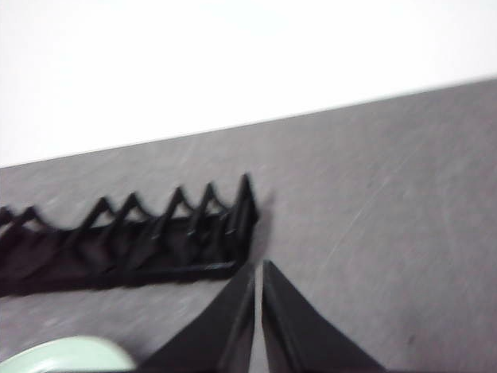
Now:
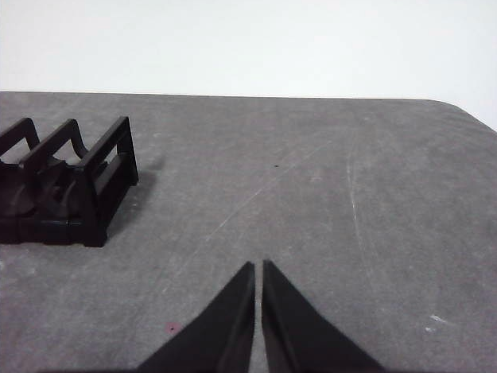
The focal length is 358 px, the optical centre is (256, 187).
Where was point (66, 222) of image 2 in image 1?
[223, 264]
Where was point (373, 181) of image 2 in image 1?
[464, 189]
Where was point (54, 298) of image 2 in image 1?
hidden
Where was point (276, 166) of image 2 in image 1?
[370, 184]
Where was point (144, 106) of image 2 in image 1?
[245, 137]
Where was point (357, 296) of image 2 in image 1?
[455, 308]
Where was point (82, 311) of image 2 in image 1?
hidden
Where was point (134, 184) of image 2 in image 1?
[256, 222]
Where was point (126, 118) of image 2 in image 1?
[246, 175]
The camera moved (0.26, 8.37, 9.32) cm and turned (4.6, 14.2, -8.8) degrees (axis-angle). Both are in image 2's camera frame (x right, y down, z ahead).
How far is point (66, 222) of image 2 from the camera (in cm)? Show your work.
Match in image 1: (223, 264)
Lens distortion: small
Corrected for the turn = (223, 264) rotated by (-4.6, -14.2, 8.8) degrees = (113, 287)
Disparity in y = 287 - 222 = 65 px
Pixels from centre = 287 - 187 = 100 px
Depth = (focal length * move down - pixels from centre * move ahead) / disparity = (358 * 8.37 - 100 * 9.32) / 65 = (2996.46 - 932) / 65 = 2064.46 / 65 = 31.8 cm
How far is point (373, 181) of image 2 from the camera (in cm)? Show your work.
Match in image 1: (464, 189)
Lens distortion: small
Corrected for the turn = (464, 189) rotated by (-4.6, -14.2, 8.8) degrees = (355, 239)
Disparity in y = 239 - 181 = 58 px
Pixels from centre = 239 - 187 = 52 px
Depth = (focal length * move down - pixels from centre * move ahead) / disparity = (358 * 8.37 - 52 * 9.32) / 58 = (2996.46 - 484.64) / 58 = 2511.82 / 58 = 43.3 cm
